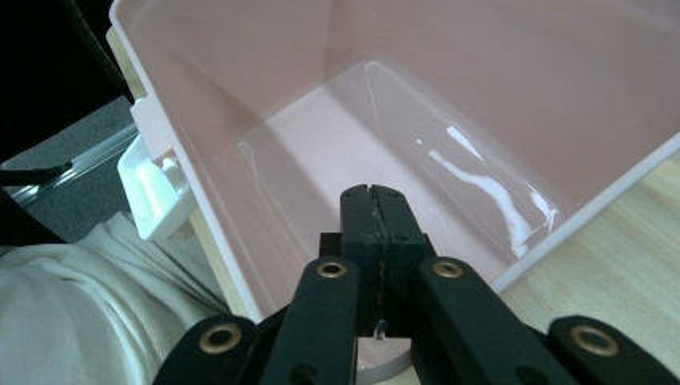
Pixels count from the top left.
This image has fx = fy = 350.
Which of the spot at pixel column 100, row 231 and the spot at pixel column 295, row 259 is at the front, depth-wise?
Answer:
The spot at pixel column 295, row 259
Who's farther from the camera here, the spot at pixel column 382, row 303 or the spot at pixel column 103, row 368?
Answer:
The spot at pixel column 103, row 368
Pick the nearer of the spot at pixel column 117, row 267 and the spot at pixel column 467, row 26.
Answer:
The spot at pixel column 467, row 26
How far is the spot at pixel column 435, row 153 from me, looking through this camera in centimetres?
Answer:
About 23.8 cm
Roughly how far is the spot at pixel column 117, row 267 from the spot at pixel column 435, row 153 in the actual scene in centimetres?
Answer:
About 29.3 cm
Say how far the spot at pixel column 382, row 303 is from the spot at pixel column 295, row 259. Report lengths in centimetres.
Answer:
About 15.0 cm
how far is it the spot at pixel column 103, row 368 to the spot at pixel column 100, row 231
Report lengths in centimetres.
Answer:
About 18.5 cm
